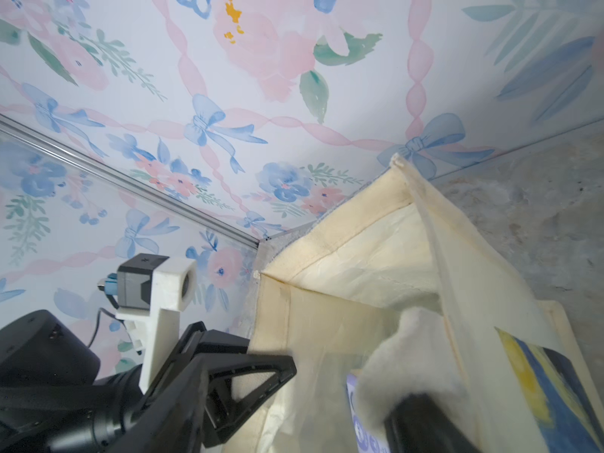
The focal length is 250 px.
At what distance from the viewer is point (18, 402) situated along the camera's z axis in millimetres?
159

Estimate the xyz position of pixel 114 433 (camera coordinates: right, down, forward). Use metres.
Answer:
(-0.141, 0.145, 0.187)

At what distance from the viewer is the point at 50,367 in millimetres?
171

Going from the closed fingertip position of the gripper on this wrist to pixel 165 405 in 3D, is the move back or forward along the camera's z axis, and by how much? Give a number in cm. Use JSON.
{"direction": "back", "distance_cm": 2.6}

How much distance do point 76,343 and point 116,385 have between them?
44 millimetres

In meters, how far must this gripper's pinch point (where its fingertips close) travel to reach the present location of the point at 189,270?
0.131

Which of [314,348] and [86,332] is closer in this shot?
[314,348]

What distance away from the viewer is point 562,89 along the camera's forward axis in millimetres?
321

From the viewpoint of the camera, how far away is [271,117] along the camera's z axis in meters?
0.465

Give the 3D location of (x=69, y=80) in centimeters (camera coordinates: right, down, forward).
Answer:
(-45.9, -27.0, 49.1)

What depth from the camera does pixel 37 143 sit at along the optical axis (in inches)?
25.59

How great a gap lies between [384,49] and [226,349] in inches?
14.68

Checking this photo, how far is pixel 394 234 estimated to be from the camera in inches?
6.53

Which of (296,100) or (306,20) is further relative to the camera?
(296,100)

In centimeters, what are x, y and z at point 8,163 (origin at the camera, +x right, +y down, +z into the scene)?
(-72.7, -14.6, 61.4)

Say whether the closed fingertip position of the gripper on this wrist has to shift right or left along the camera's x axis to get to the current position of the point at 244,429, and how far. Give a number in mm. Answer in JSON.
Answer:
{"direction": "left", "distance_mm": 45}

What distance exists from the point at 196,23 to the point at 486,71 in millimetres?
393

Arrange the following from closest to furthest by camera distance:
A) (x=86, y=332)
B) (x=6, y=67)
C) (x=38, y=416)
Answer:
(x=38, y=416) → (x=6, y=67) → (x=86, y=332)

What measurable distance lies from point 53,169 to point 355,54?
0.809 meters

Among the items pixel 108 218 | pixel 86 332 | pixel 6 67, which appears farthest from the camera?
pixel 108 218

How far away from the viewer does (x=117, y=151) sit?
668 mm

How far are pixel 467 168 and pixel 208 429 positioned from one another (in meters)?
0.500

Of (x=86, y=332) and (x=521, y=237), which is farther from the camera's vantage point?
(x=86, y=332)

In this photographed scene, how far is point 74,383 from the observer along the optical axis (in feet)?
0.604

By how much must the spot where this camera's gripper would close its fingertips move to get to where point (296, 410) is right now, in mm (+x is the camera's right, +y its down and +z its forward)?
(-4, 94, 119)

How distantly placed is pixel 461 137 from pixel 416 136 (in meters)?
0.067

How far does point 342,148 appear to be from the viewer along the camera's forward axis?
19.24 inches
